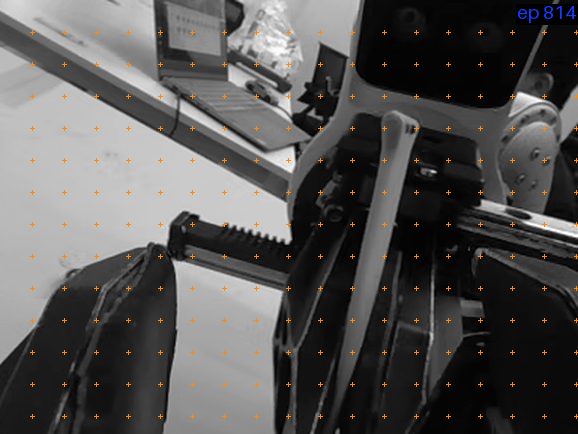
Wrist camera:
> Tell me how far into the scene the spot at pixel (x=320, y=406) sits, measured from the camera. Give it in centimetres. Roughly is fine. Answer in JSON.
{"value_cm": 9}
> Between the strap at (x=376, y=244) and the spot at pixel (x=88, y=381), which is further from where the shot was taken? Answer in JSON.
{"value": "strap at (x=376, y=244)"}
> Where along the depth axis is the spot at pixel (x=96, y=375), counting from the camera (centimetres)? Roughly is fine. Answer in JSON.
{"value_cm": 6}
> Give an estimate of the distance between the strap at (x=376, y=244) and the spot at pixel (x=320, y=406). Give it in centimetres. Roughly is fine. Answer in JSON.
{"value_cm": 3}
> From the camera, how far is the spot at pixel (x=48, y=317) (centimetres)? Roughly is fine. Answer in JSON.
{"value_cm": 7}
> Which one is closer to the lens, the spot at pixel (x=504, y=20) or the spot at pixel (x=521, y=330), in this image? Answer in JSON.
{"value": "spot at pixel (x=521, y=330)"}
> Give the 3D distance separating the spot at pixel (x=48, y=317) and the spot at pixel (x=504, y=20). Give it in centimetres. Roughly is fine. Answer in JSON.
{"value_cm": 11}
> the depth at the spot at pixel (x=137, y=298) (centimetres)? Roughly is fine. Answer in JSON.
{"value_cm": 7}
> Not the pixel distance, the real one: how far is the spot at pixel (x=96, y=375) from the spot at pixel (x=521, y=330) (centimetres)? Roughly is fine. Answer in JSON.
{"value_cm": 6}
